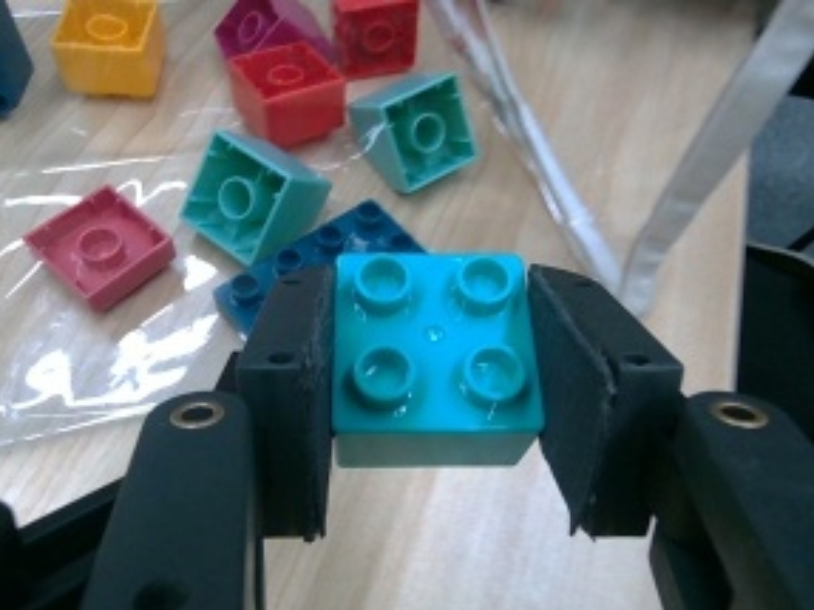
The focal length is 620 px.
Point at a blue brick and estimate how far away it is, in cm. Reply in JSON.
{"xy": [438, 404], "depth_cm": 10.4}
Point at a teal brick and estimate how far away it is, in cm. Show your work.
Pixel: (259, 194)
Edges: (202, 164), (299, 232)
Size in pixels = sqrt((299 - 202)^2 + (232 - 164)^2) = 118 px
True size ≈ 3.8 cm
Distance from the camera = focal length * true size / size in pixels = 620 * 3.8 / 118 = 20.0 cm
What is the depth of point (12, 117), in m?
0.23
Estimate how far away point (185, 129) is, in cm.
23.3
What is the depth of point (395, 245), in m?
0.20
